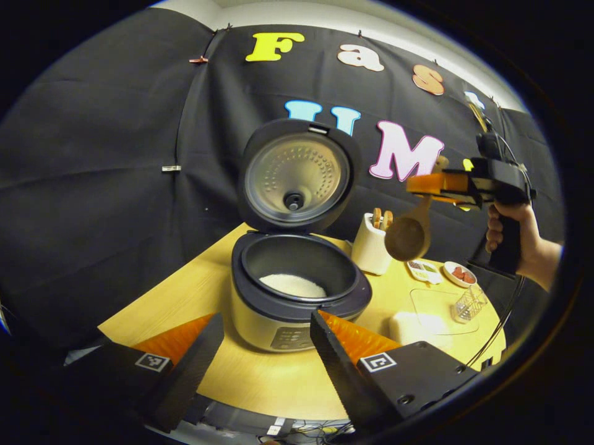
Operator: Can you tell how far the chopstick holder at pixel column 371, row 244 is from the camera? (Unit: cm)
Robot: 57.5 cm
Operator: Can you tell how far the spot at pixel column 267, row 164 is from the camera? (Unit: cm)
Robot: 33.8 cm
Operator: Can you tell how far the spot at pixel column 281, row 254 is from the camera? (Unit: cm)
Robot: 41.7 cm
